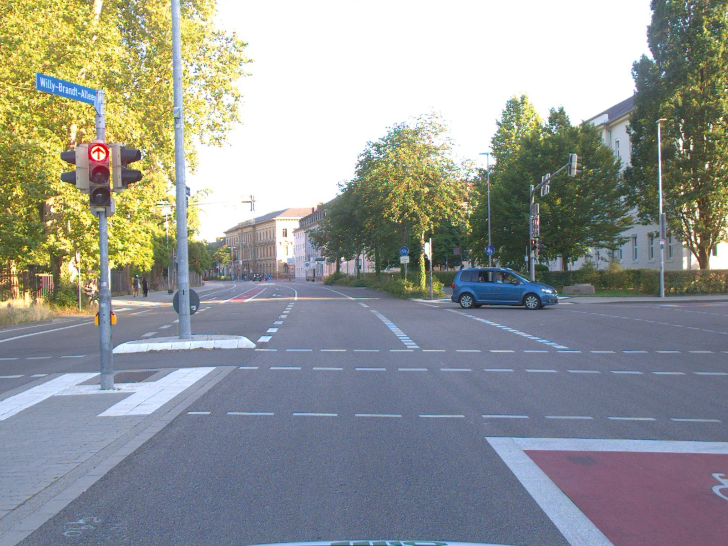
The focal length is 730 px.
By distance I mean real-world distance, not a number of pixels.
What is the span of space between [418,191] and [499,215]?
829 centimetres

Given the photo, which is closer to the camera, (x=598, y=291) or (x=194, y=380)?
(x=194, y=380)

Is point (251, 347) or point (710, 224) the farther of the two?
point (710, 224)

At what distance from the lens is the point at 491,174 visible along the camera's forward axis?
179 feet

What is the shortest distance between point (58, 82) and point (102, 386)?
12.8 feet

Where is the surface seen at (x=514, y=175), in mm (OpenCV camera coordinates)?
(9669, -5943, 47359)

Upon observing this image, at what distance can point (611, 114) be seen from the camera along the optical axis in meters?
69.5

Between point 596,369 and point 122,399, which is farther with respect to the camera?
point 596,369

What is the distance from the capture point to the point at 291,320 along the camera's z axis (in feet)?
80.7

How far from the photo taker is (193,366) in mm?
12368

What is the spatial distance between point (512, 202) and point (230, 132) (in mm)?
17817

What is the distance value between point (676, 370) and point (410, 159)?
30513mm

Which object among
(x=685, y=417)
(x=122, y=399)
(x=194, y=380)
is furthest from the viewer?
(x=194, y=380)

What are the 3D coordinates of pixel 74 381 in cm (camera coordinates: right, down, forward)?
(-434, 155, 1095)

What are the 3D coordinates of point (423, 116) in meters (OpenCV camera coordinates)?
(3.56, -8.90, 43.80)

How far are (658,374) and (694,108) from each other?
32091 mm

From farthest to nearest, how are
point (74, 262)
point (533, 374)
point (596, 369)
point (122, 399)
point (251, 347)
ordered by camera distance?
point (74, 262), point (251, 347), point (596, 369), point (533, 374), point (122, 399)

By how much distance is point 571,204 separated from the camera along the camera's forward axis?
45169 millimetres

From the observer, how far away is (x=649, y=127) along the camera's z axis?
42.0 m

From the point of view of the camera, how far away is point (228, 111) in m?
41.7

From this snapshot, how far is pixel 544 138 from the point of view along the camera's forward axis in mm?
46737

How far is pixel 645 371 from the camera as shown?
12.0 meters

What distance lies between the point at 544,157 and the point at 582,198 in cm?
451
